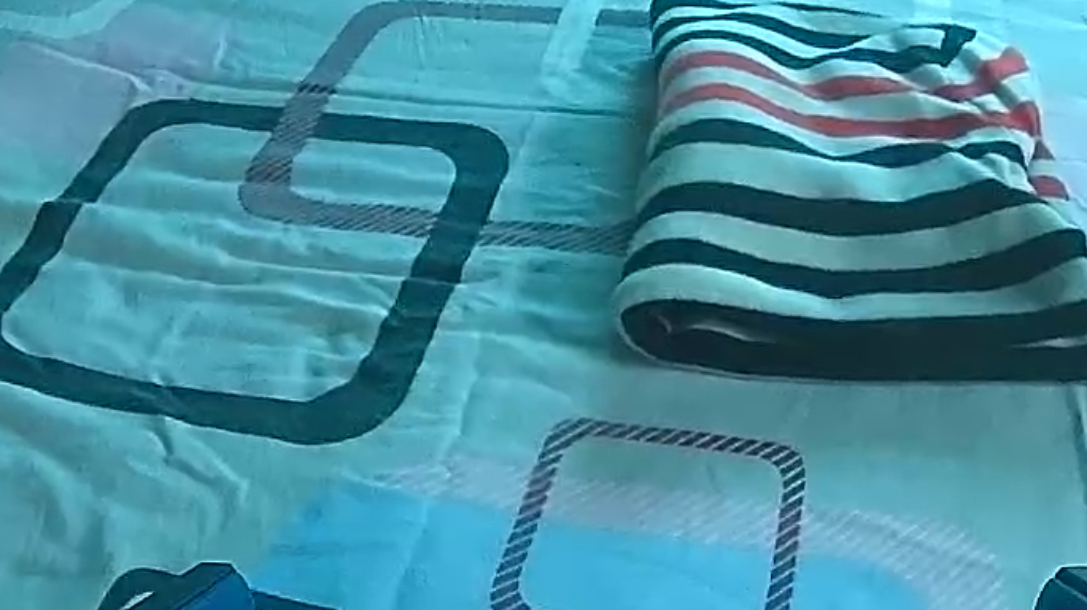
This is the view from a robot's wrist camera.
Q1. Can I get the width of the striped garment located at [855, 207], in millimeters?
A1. roughly 199 mm

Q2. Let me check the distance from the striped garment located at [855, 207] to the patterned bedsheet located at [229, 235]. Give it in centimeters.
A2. 31.6 cm or so.

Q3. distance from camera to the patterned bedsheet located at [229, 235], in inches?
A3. 23.2 in or so.

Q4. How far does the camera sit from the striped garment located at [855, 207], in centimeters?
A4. 53.1 cm.

